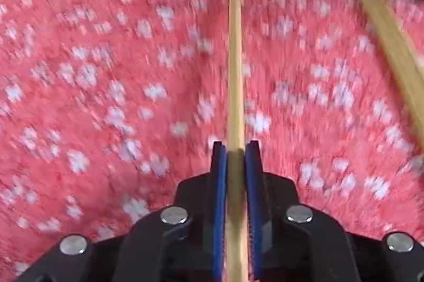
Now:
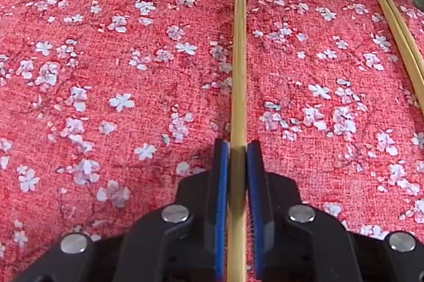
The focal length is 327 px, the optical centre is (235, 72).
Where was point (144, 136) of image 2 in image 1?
[176, 117]
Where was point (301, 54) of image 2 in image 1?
[302, 43]
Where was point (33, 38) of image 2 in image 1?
[68, 45]
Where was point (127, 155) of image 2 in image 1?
[164, 132]
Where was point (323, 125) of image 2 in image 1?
[325, 98]
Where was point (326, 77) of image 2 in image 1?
[325, 60]
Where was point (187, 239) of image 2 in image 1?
on the gripper
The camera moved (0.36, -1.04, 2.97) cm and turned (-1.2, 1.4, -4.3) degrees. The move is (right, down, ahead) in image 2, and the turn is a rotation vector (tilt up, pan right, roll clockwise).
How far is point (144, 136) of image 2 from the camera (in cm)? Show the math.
Same point in image 1: (176, 117)
Lens distortion: too large to triangulate
Depth by eye: about 13.3 cm
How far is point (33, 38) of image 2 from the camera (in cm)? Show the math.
Same point in image 1: (68, 45)
Lens distortion: too large to triangulate
Depth by eye: about 15.9 cm
